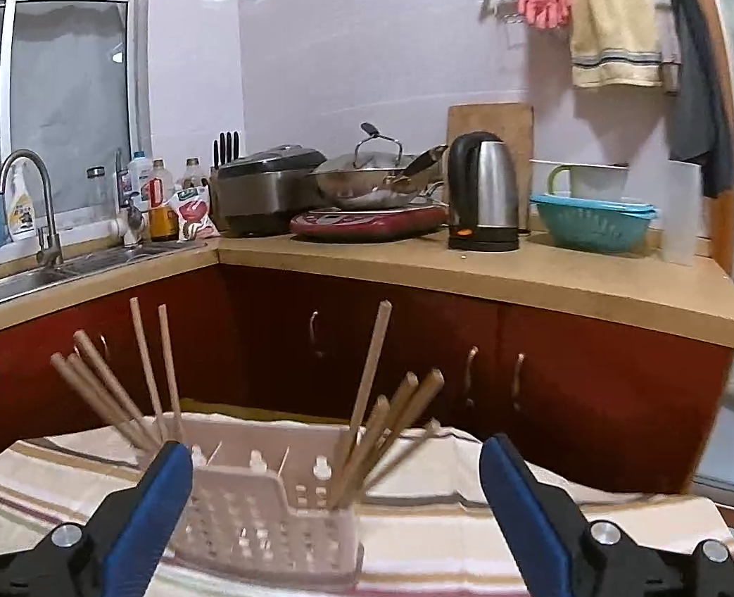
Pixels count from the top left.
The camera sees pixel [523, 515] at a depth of 9 cm.
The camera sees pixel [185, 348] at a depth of 99 cm.
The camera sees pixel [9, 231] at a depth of 102 cm.
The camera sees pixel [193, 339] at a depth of 101 cm.
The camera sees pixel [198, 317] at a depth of 101 cm.
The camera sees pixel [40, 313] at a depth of 67 cm.
